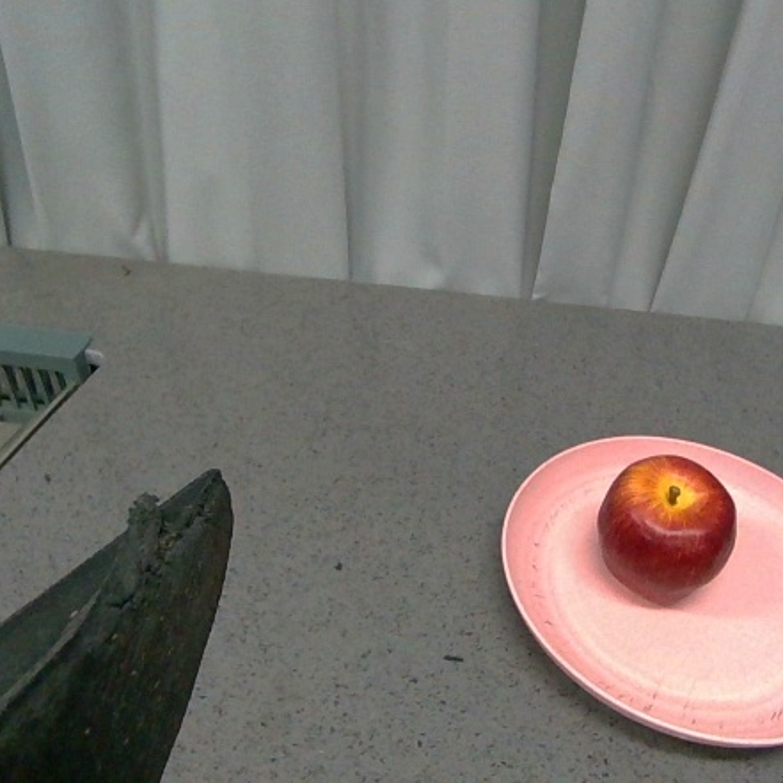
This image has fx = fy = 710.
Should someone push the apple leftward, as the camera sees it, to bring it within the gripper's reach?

Yes.

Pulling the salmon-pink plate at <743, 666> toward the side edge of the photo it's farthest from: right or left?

Left.

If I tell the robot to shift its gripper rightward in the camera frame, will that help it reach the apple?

Yes.

